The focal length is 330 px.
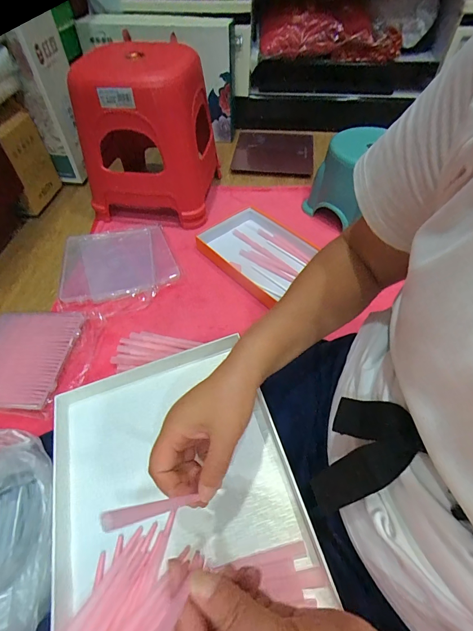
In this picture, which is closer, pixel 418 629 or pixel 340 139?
pixel 418 629

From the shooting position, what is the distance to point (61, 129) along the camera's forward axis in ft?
2.867

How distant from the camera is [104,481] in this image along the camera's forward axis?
378 millimetres

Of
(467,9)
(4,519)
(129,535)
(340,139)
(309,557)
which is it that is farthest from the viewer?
(467,9)

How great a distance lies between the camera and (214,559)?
325 millimetres

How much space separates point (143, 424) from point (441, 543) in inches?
12.51

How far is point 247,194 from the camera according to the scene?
97.5 centimetres

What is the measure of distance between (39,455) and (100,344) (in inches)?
10.86

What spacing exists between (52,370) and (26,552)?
305 mm

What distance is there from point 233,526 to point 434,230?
32.8 cm

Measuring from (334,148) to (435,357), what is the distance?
783 millimetres

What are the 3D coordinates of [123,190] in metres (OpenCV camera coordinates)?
(-0.280, -0.311, 0.805)

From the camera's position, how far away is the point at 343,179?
0.835 metres

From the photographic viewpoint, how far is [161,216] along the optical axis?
0.889 metres

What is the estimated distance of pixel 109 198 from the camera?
32.68 inches

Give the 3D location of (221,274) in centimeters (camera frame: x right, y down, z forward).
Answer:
(-3.5, -9.4, 75.1)

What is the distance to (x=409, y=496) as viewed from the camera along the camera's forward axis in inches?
9.34

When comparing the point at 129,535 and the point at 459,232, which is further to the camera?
the point at 129,535

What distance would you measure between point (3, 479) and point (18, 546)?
0.077 m

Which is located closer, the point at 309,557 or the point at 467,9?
the point at 309,557

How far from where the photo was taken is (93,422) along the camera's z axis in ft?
1.361

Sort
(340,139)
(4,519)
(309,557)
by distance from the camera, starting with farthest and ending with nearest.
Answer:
(340,139), (4,519), (309,557)

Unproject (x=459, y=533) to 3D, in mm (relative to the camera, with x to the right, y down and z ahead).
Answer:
(139, 136, 206)
